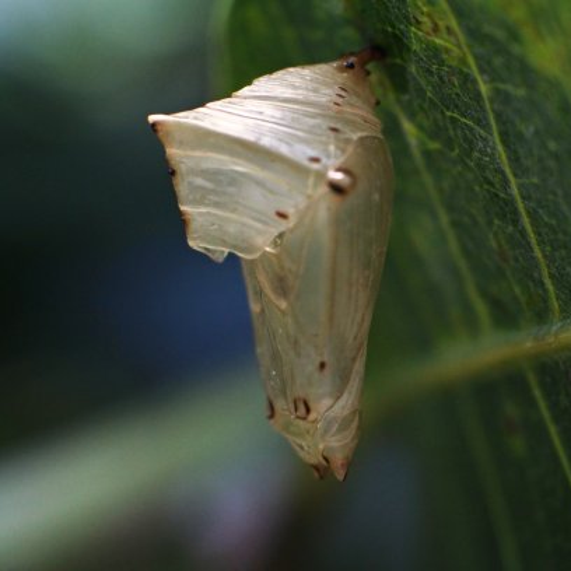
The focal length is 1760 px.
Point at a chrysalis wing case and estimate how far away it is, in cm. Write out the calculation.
Pixel: (295, 234)
Edge pixels: (270, 74), (337, 477)
Apparent span = sqrt((337 - 270)**2 + (477 - 74)**2) = 409 px
Actual span ~ 2.2 cm
Distance = focal length * actual span / apparent span = 1760 * 2.2 / 409 = 9.5 cm
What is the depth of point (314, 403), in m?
0.10
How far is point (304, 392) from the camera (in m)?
0.10
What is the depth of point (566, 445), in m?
0.10
